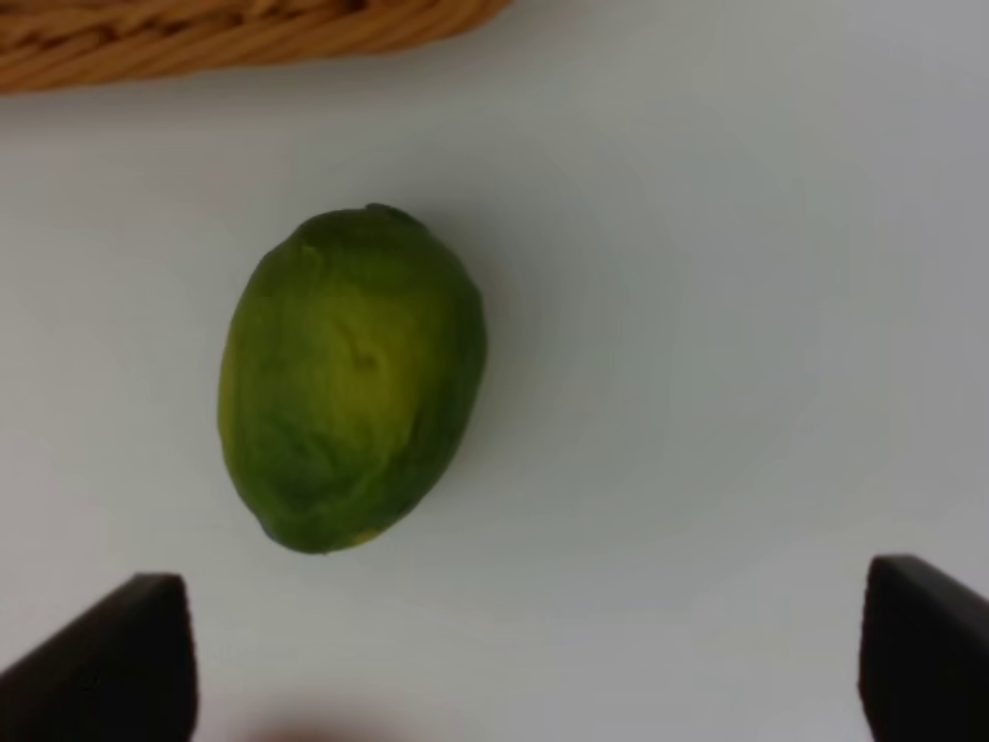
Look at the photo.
[request] In this wrist-camera shot, is the green fruit seen at x=351, y=370 to the right or the left of the tan basket seen at x=56, y=42?
[reply] right
[request] For reaching the tan basket seen at x=56, y=42, does the green fruit seen at x=351, y=370 go up or down in the picture?
[reply] up
[request] Advancing 5 centimeters: do the gripper fingertips pass the green fruit seen at x=351, y=370? (Y/N)
[reply] N
